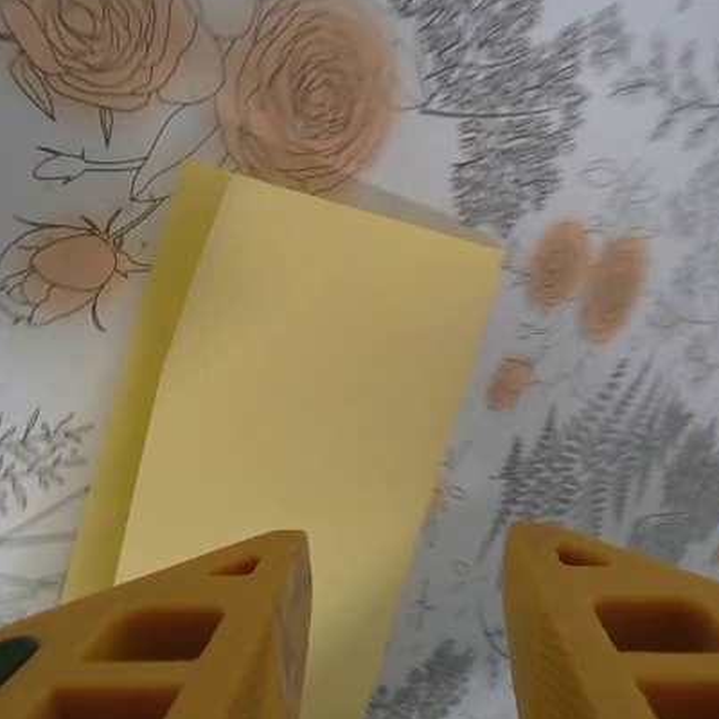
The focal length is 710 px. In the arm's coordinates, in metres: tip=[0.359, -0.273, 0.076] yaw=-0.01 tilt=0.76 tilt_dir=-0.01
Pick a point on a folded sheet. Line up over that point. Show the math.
Folded sheet: at (311, 387)
Spot straight below the gripper: (204, 401)
Offset right in the picture ≈ 0.022 m
Offset up in the picture ≈ -0.006 m
Picture right, in the arm's axes = (cos(yaw), sin(yaw)) = (cos(-0.01), sin(-0.01)) = (1.000, -0.010)
Picture up, in the arm's axes = (-sin(yaw), cos(yaw)) = (0.010, 1.000)
Move = offset right × picture right + offset up × picture up = 0.022 × (1.000, -0.010) + (-0.006) × (0.010, 1.000) = (0.022, -0.006) m
Target = tip + move = (0.359, -0.273) + (0.022, -0.006) = (0.381, -0.279) m
Distance to move = √(0.022² + (-0.006)²) = 0.023 m
Lined up already (within 0.02 m)? 0.023 ≥ 0.02, so no
